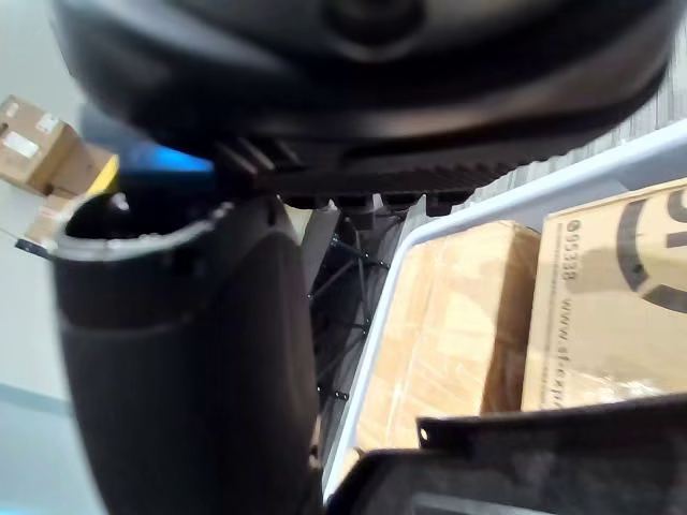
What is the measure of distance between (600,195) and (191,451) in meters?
0.293

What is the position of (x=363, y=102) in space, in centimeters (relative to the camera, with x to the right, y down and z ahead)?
(0.2, -2.4, 4.8)

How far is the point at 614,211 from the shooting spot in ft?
0.714

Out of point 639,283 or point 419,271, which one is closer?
point 639,283

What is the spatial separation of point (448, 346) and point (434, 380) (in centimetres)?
3.1

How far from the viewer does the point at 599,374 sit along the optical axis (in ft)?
0.617

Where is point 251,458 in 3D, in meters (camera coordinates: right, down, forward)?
(-0.019, 0.038, 0.064)

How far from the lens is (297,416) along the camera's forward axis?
77 mm

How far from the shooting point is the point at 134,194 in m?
0.054

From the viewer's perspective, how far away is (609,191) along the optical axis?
235 mm

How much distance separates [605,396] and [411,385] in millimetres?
145

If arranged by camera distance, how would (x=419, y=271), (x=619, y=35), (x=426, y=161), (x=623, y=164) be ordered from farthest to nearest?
1. (x=419, y=271)
2. (x=623, y=164)
3. (x=426, y=161)
4. (x=619, y=35)

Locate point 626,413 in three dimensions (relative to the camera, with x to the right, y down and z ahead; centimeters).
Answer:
(9.2, 4.9, 10.9)

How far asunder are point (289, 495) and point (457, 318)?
220mm

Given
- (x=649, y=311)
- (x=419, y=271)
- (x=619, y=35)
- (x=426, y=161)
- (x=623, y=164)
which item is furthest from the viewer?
(x=419, y=271)

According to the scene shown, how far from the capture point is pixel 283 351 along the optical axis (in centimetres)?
7.0

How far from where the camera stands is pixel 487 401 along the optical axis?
0.224m

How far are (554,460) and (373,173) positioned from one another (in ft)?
0.416

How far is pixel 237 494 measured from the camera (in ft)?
0.206

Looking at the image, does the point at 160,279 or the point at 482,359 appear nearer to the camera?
the point at 160,279

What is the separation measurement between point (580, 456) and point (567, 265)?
0.148m

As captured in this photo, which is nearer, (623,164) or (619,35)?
(619,35)

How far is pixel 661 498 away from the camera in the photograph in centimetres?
9.4
